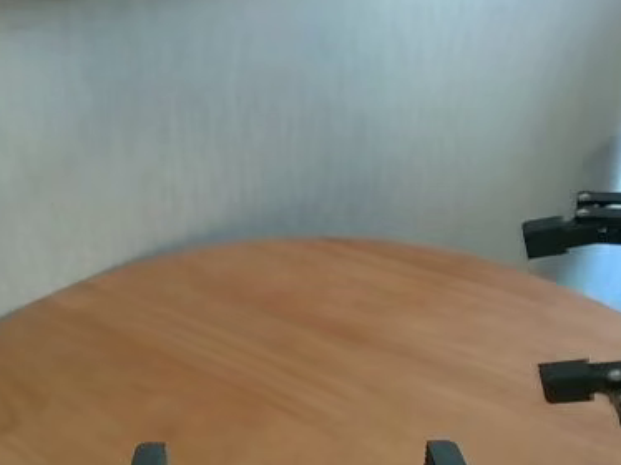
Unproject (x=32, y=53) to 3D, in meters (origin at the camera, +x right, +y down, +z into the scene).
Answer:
(-0.198, -0.127, 0.458)

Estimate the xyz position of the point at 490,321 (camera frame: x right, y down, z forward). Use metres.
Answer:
(0.132, 0.066, 0.488)

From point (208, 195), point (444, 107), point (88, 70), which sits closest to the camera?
point (88, 70)

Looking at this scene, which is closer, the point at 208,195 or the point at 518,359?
the point at 518,359

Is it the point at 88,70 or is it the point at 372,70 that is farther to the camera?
the point at 372,70

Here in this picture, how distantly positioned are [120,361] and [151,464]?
1.036 ft

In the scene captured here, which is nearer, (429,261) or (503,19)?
(429,261)

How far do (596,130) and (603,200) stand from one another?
0.929m

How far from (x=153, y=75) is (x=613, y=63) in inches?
33.19

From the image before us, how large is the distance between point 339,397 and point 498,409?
10.0cm

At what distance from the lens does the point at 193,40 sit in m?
0.546

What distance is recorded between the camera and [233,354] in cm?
46.1

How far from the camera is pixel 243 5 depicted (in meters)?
0.568

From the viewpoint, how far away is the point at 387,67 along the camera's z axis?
28.44 inches

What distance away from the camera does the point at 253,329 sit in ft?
1.594

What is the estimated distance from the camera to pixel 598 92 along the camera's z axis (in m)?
1.100

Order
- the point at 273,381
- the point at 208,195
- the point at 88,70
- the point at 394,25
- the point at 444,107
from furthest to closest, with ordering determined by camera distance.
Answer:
the point at 444,107
the point at 394,25
the point at 208,195
the point at 88,70
the point at 273,381

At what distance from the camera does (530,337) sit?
470 mm

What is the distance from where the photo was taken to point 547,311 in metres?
0.496

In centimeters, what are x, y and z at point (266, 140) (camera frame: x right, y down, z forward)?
(-4.4, -8.9, 64.2)

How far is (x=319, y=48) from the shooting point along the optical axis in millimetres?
646

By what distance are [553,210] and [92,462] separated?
971mm

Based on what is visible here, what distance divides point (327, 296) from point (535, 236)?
23.3 cm
